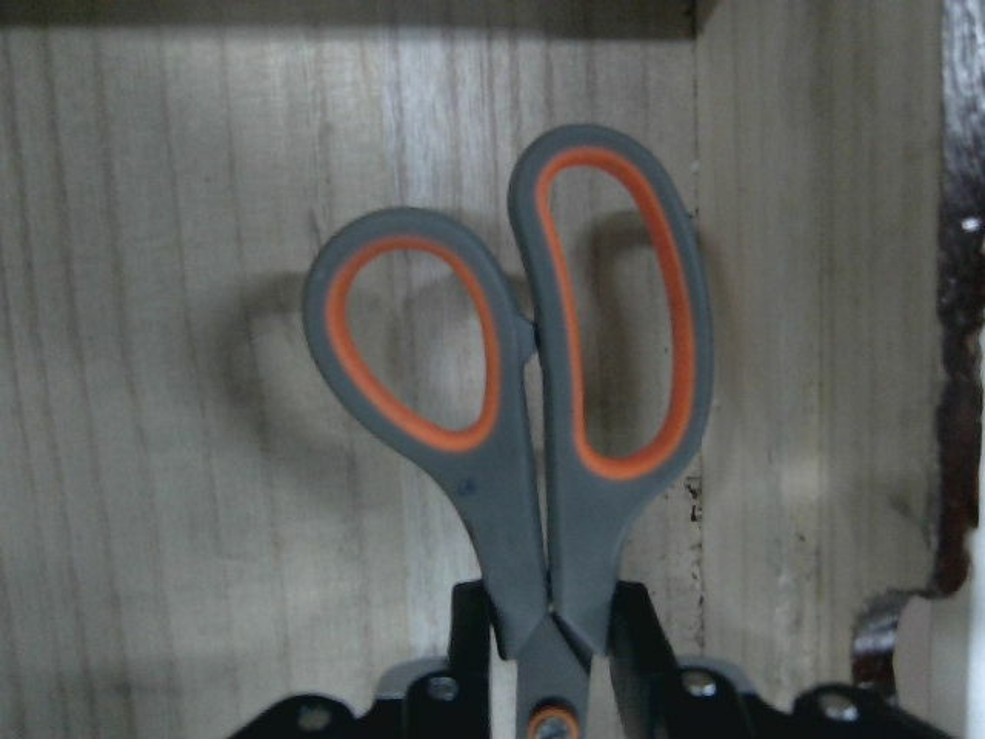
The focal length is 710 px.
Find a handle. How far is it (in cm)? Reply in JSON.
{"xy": [596, 491], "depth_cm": 14.1}
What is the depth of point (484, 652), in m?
0.128
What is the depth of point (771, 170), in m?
0.151
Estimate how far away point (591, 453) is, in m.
0.142
